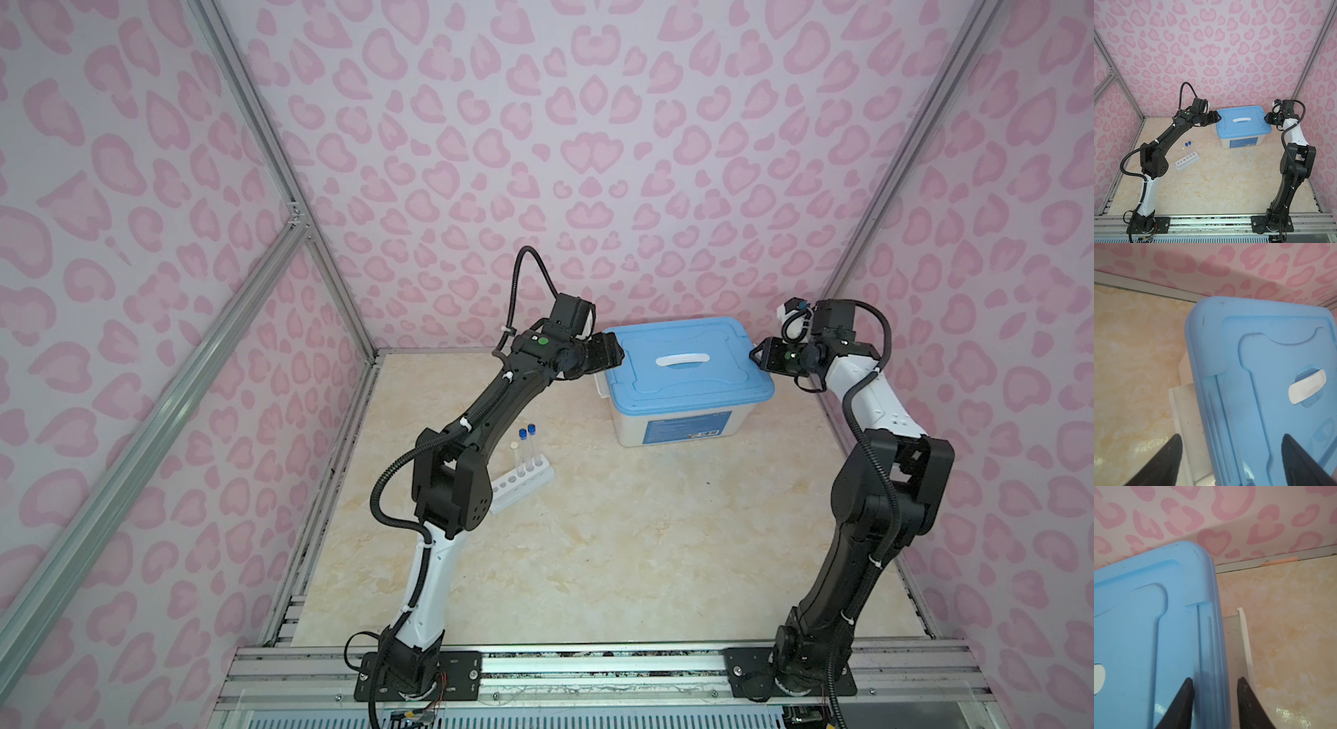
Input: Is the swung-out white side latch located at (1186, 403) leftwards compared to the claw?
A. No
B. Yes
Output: B
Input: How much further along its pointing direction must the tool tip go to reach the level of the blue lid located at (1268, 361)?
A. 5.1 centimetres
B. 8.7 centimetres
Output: B
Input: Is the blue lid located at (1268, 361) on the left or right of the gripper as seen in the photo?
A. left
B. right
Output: B
